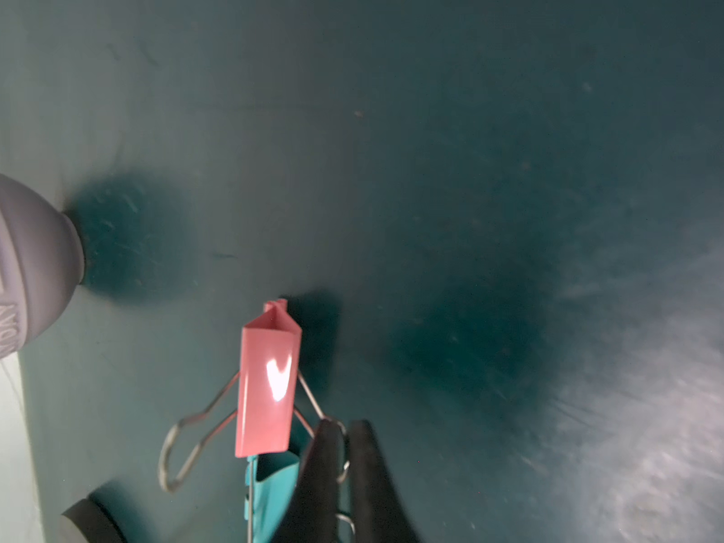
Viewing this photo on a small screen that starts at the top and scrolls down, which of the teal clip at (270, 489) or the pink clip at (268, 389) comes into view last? the teal clip
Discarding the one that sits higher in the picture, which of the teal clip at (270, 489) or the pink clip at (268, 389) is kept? the teal clip
